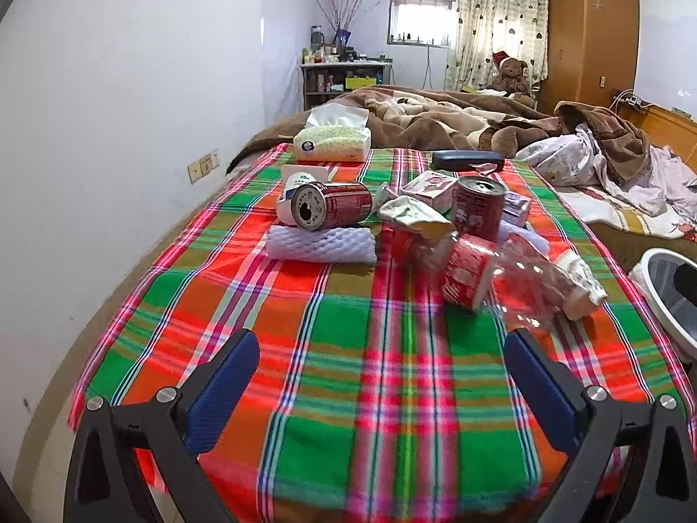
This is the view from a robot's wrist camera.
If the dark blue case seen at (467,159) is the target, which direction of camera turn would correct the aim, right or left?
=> Right.
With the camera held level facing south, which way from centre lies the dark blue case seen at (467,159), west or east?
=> West.
